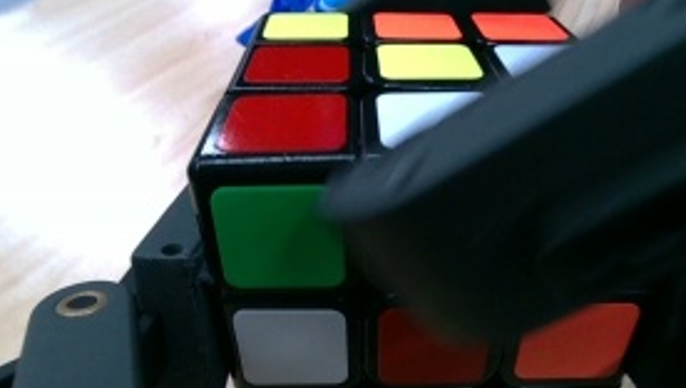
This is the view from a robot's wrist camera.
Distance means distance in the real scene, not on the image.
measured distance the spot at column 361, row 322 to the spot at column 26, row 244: 9.0 in
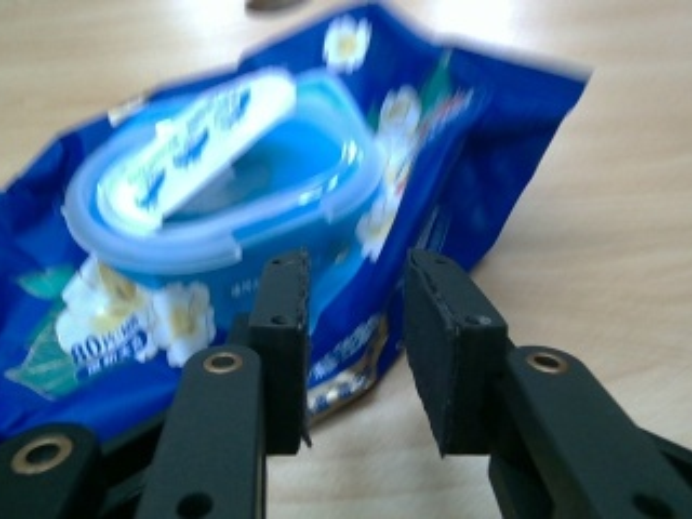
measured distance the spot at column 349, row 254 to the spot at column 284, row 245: 0.7 in
